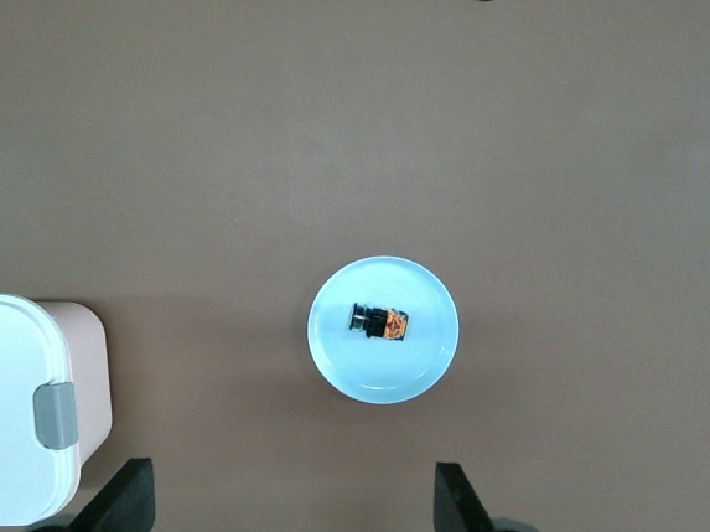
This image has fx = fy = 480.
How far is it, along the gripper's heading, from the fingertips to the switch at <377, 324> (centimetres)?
41.3 centimetres
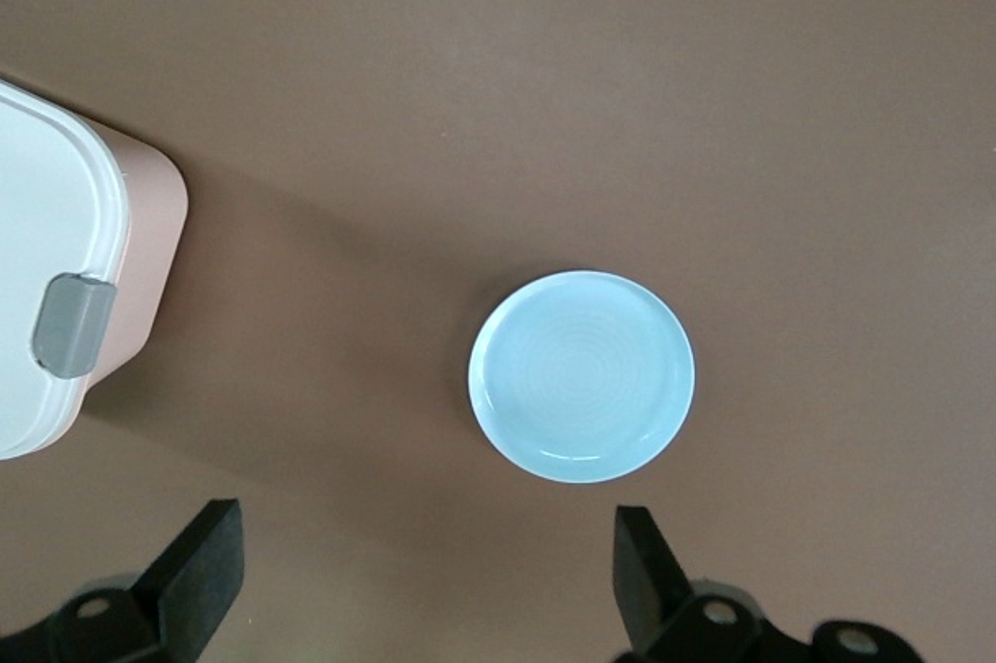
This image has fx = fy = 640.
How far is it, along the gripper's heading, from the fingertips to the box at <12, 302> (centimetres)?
22.6 centimetres
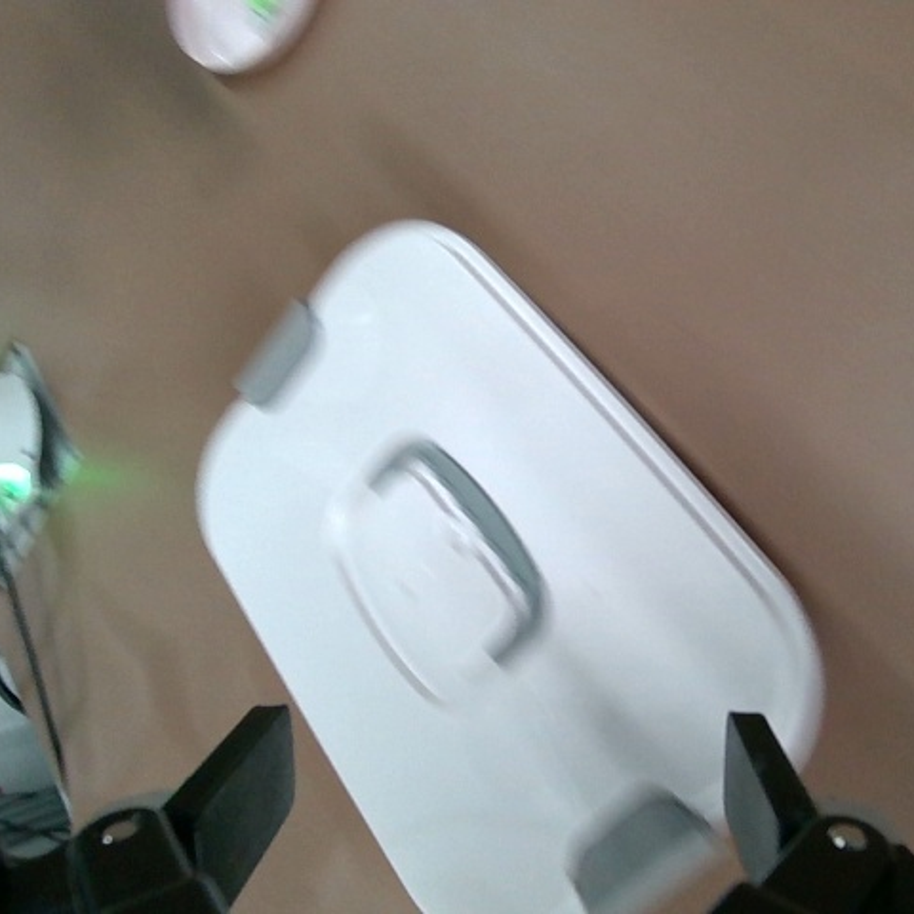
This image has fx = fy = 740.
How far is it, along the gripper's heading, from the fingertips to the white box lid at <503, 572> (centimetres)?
20.0 centimetres
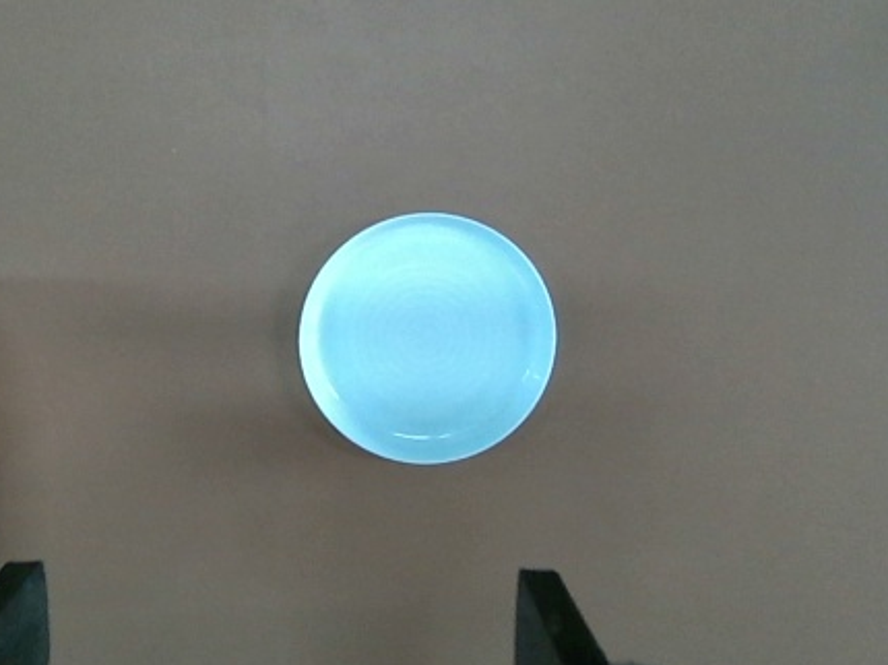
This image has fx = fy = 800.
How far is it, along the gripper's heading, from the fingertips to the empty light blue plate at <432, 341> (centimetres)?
42.7 centimetres
